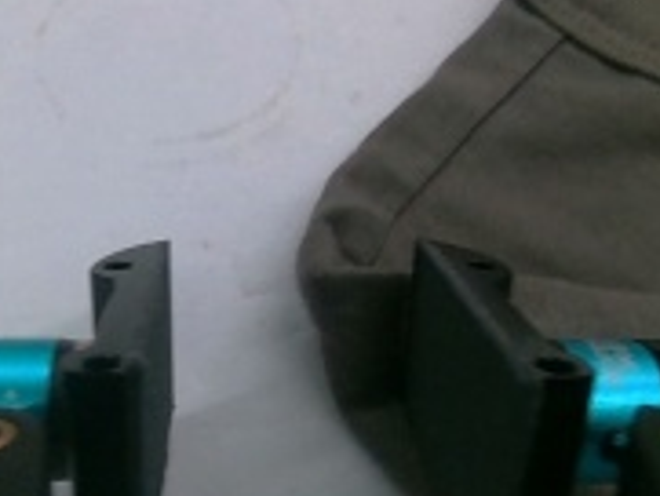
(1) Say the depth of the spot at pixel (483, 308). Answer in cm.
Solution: 8.4 centimetres
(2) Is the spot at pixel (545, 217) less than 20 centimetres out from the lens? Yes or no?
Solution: Yes
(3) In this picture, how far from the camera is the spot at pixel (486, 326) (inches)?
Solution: 3.2 inches
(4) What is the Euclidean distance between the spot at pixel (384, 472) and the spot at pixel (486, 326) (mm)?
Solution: 36 millimetres
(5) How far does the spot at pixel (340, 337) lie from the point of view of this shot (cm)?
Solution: 10.1 centimetres
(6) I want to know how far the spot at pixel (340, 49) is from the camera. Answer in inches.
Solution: 6.0 inches
